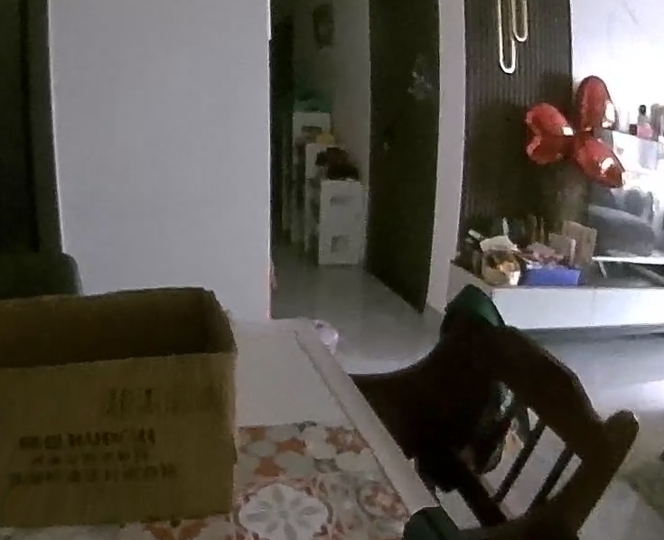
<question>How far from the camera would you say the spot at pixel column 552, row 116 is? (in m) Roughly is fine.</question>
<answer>The spot at pixel column 552, row 116 sits about 2.52 m away.</answer>
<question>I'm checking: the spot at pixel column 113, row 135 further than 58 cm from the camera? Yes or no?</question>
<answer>Yes.</answer>
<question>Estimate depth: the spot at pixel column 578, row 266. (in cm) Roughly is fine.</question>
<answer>256 cm, roughly.</answer>
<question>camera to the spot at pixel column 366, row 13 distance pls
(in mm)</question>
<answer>3531 mm.</answer>
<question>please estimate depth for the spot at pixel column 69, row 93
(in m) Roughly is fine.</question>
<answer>I'd say 1.33 m.</answer>
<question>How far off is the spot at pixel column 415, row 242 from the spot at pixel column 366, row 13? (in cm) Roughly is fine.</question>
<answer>My estimate is 163 cm.</answer>
